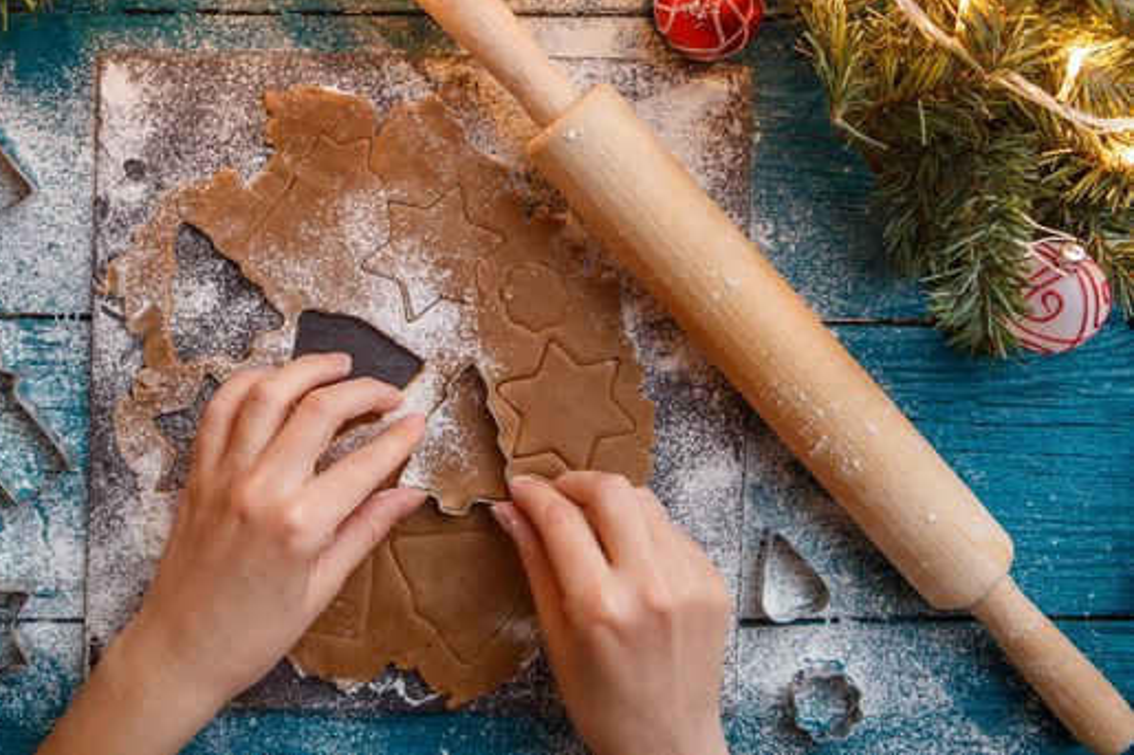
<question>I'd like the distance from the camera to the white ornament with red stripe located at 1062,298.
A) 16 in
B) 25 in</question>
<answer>B</answer>
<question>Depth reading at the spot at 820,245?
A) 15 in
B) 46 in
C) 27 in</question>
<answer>C</answer>
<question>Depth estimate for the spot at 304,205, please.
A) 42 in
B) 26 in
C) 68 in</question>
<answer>B</answer>
